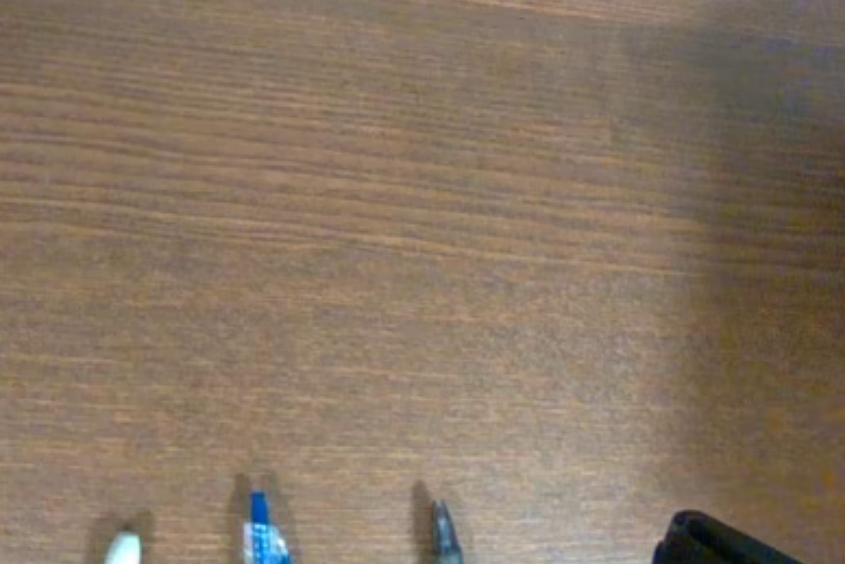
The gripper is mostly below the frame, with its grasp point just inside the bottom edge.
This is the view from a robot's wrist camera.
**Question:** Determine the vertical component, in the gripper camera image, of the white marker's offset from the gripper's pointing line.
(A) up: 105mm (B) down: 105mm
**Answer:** (B)

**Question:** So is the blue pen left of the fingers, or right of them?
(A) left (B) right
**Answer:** (A)

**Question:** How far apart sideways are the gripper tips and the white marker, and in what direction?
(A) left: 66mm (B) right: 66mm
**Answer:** (A)

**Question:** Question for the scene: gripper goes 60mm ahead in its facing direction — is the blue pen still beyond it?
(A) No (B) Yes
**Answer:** (B)

